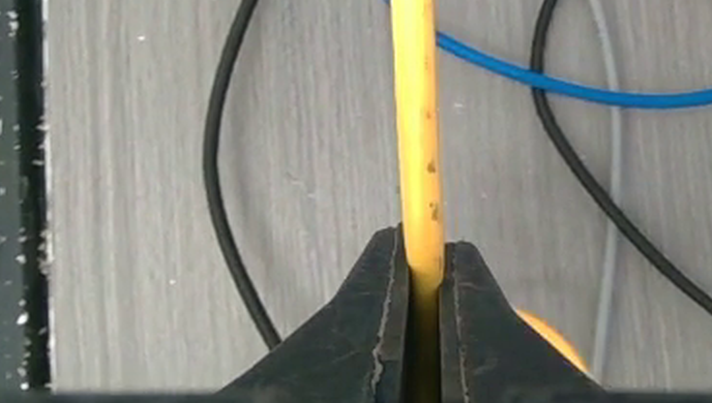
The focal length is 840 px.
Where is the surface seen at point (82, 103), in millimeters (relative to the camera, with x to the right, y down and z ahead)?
(-128, -47, 409)

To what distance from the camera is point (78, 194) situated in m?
0.408

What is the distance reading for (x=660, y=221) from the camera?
1.226 ft

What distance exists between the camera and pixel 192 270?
0.400 m

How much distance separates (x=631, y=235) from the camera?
36.4 cm

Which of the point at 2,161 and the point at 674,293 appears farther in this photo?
the point at 2,161

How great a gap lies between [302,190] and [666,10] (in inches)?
7.47

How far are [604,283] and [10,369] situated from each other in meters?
0.276

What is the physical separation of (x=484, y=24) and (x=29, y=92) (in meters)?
0.220

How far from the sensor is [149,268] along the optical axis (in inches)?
15.86

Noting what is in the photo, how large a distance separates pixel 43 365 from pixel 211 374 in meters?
0.082

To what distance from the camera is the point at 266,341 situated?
35.8 centimetres

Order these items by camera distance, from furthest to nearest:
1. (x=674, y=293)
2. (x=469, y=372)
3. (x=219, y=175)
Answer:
(x=219, y=175), (x=674, y=293), (x=469, y=372)

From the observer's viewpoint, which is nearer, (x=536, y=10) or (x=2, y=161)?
(x=536, y=10)

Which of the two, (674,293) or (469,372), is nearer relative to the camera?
(469,372)

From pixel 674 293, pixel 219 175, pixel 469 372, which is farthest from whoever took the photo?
pixel 219 175

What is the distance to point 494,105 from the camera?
384 mm

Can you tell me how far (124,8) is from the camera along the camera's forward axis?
1.336ft

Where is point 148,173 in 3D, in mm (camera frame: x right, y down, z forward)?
(-96, -14, 404)

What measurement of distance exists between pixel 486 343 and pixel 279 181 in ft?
1.010

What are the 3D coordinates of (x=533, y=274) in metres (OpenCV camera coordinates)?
(0.082, 0.033, 0.380)

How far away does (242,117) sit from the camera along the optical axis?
39.9 cm

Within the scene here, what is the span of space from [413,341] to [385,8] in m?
0.296
